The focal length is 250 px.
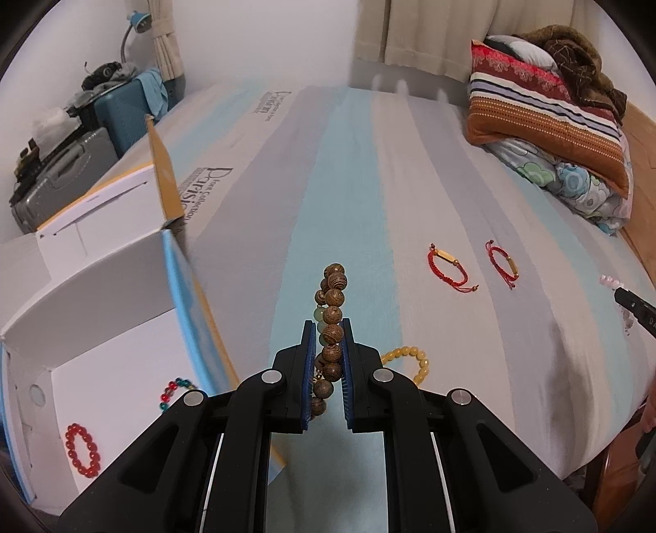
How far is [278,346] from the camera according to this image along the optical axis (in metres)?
0.265

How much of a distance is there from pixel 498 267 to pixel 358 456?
35.0cm

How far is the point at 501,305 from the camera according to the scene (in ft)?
1.002

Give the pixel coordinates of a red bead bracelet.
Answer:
[82, 450]

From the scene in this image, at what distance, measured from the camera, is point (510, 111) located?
20.39 inches

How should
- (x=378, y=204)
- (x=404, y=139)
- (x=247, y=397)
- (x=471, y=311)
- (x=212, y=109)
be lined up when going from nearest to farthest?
(x=247, y=397) < (x=471, y=311) < (x=378, y=204) < (x=404, y=139) < (x=212, y=109)

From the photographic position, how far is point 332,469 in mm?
189

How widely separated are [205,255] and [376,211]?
0.933 feet

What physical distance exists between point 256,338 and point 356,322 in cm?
11.6

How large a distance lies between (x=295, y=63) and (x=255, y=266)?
3.388ft

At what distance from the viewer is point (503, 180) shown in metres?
0.574

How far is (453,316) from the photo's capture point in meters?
0.294

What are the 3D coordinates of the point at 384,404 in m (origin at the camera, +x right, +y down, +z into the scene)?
(0.018, 0.040, 0.067)

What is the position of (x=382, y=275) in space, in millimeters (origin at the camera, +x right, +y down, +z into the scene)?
(75, 8, 330)

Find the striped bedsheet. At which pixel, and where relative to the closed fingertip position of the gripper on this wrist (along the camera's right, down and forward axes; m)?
[369, 185], offset (0.086, -0.201, 0.342)

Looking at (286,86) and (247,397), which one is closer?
(247,397)

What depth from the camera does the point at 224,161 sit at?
0.528 meters

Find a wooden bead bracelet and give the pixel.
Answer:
(330,324)

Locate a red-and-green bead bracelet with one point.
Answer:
[174,392]

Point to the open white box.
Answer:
(103, 328)

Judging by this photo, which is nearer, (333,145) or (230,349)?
(230,349)

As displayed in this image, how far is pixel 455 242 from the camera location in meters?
0.381
